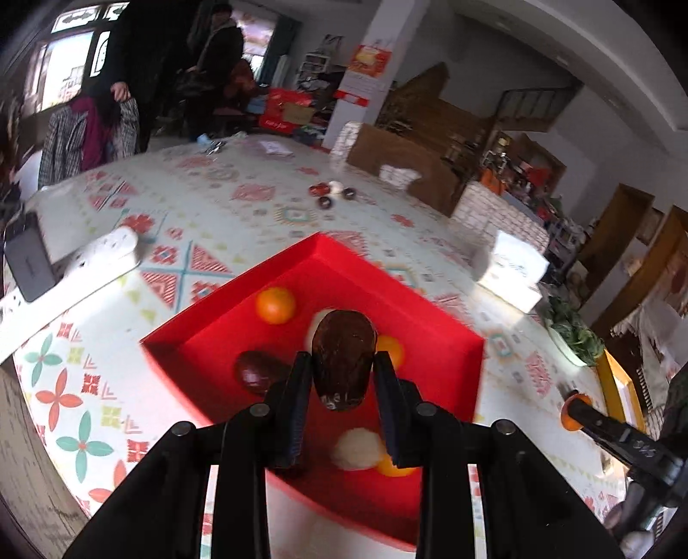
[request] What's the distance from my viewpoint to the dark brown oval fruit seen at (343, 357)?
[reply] ~4.2 inches
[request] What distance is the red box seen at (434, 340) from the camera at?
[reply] ~11.3 inches
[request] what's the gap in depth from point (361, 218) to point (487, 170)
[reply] ~65.0 inches
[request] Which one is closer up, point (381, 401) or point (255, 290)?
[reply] point (381, 401)
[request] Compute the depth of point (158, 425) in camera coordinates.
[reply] ~5.2 inches
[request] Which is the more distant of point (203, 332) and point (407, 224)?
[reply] point (407, 224)
